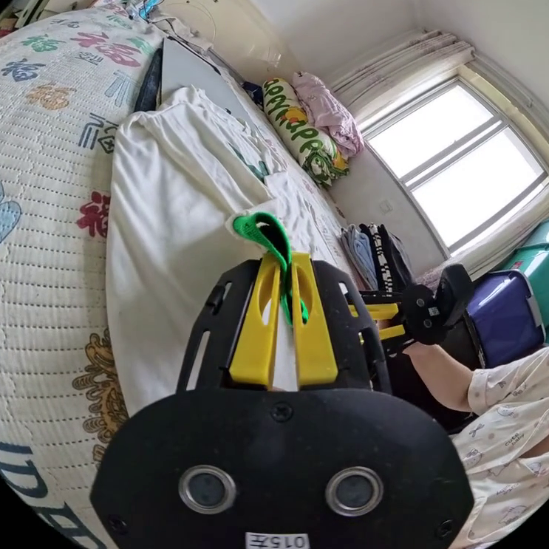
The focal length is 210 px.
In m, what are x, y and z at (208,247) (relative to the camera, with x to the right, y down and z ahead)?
(-0.089, -0.035, 0.272)

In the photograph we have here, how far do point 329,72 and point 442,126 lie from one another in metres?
1.727

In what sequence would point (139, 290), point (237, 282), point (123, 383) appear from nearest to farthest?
point (237, 282) < point (123, 383) < point (139, 290)

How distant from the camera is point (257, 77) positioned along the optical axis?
1.809m

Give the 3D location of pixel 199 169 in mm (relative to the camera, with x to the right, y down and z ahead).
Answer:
(-137, -184, 329)

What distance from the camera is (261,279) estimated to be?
102mm

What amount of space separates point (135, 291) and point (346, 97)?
2919mm

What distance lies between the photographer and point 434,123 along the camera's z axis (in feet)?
5.368

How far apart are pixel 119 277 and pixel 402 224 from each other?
85.94 inches

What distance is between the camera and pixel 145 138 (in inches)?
9.74

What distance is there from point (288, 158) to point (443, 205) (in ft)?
5.984

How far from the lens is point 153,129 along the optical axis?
0.880 feet

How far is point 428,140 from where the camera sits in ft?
5.656

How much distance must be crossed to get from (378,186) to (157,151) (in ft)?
7.126

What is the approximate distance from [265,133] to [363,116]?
1.608m

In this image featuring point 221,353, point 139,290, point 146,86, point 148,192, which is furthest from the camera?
point 146,86

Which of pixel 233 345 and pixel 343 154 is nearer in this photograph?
pixel 233 345

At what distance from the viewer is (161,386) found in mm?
149

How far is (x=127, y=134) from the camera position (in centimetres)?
21.9

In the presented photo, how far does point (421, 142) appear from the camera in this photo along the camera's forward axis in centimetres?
177.9

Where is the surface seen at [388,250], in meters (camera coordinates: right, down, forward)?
(0.583, -0.111, 0.962)

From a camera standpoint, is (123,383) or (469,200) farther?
(469,200)

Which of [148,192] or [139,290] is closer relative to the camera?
[139,290]
